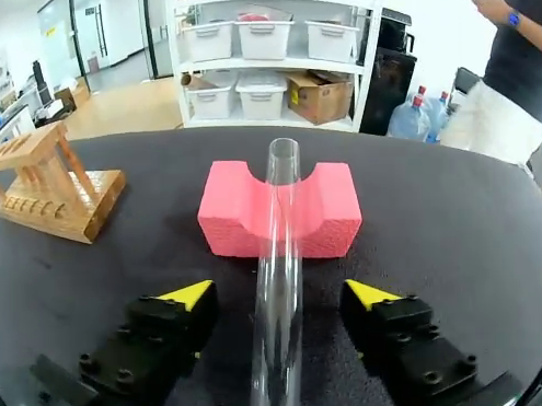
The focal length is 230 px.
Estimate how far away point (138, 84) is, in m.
2.567
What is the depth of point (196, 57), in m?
1.074
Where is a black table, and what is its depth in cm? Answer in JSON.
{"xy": [475, 231], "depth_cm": 15.0}
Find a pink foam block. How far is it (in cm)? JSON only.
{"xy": [327, 215], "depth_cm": 10.8}
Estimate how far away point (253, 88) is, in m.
1.260
